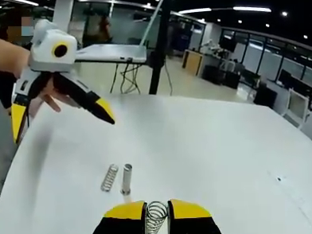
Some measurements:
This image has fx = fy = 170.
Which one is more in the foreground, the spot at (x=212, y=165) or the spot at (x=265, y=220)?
It's the spot at (x=265, y=220).
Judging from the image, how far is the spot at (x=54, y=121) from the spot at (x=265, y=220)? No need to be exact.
roughly 518 mm
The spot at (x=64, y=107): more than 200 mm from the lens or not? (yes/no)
Yes
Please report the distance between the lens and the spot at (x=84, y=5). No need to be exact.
It's 4450 mm away.
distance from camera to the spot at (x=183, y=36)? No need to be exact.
5588 mm or so.
